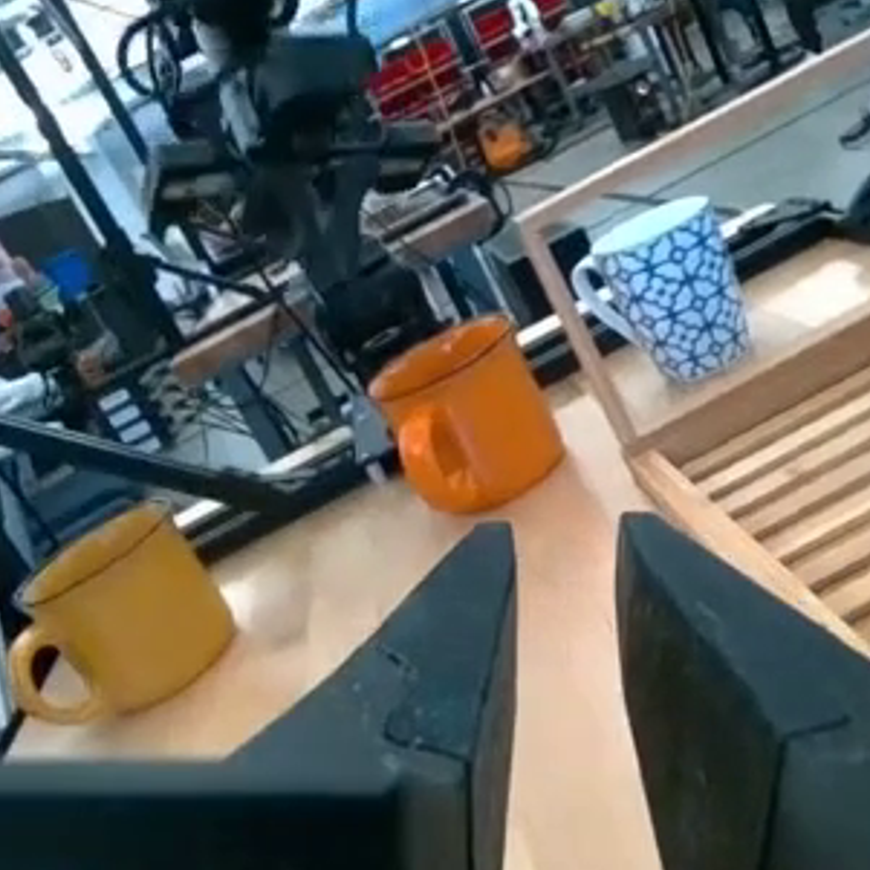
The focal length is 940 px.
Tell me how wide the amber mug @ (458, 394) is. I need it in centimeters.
about 9.9 centimeters
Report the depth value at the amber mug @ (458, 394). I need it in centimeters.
about 59.1 centimeters
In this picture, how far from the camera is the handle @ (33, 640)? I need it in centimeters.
about 57.8 centimeters
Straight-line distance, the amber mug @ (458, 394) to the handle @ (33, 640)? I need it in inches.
about 12.0 inches
